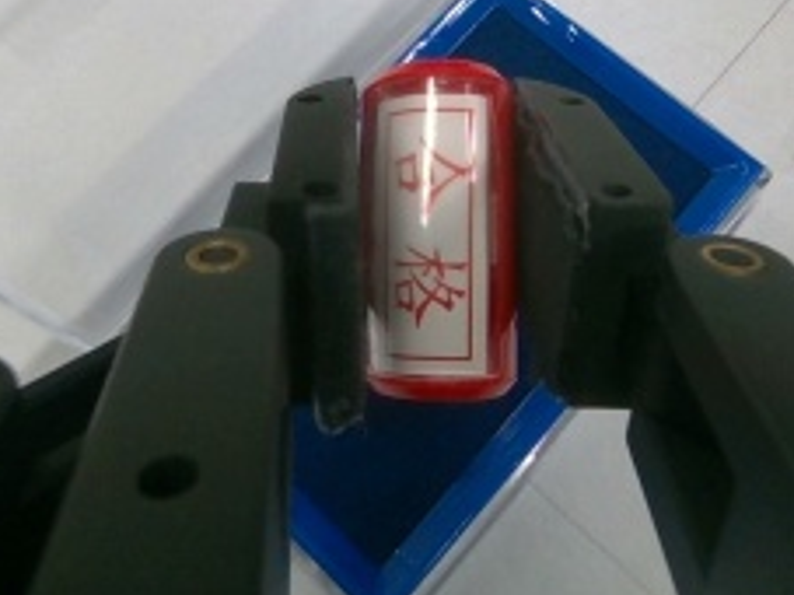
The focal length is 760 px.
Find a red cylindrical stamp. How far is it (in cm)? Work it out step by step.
Pixel: (438, 103)
Edge pixels: (436, 61), (440, 400)
Span in the image = sqrt((440 - 436)^2 + (400 - 61)^2) = 339 px
Real span ≈ 4.8 cm
Depth = focal length * real span / span in the image = 760 * 4.8 / 339 = 10.8 cm
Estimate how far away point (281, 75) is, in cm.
20.2
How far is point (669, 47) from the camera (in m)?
0.199
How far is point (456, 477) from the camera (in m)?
0.160
